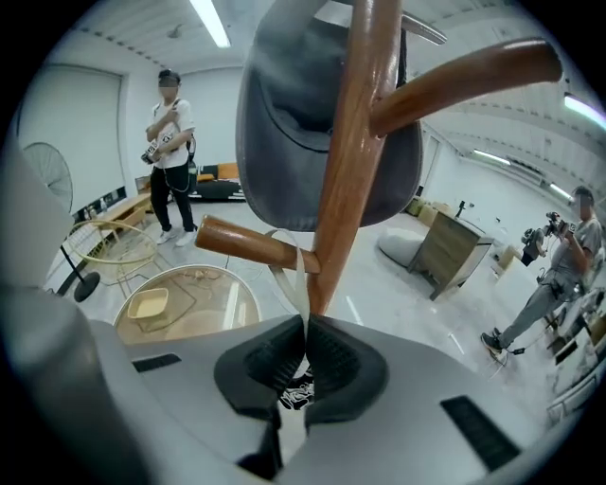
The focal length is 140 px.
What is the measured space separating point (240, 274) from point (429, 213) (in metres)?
5.57

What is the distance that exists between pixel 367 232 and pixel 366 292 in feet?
5.01

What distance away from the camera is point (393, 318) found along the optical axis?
1.03m

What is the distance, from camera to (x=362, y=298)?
1.19 meters

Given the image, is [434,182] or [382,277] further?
[434,182]

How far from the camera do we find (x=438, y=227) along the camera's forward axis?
1.22 m

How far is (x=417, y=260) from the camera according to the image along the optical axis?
59.78 inches

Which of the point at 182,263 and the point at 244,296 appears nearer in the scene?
the point at 244,296

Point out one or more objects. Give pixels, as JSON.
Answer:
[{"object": "umbrella", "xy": [295, 393]}]

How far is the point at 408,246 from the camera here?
1635 millimetres

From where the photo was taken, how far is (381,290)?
4.254 feet

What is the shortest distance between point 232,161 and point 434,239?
436.0cm

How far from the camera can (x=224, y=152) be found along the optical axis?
3016mm

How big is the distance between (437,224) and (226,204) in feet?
12.03

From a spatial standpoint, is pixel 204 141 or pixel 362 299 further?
pixel 204 141

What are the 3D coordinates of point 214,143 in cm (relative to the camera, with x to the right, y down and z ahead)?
(-227.8, -257.6, 281.3)

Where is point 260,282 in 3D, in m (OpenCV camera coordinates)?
(-0.369, 0.306, 1.151)

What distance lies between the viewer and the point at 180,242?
57.50 inches
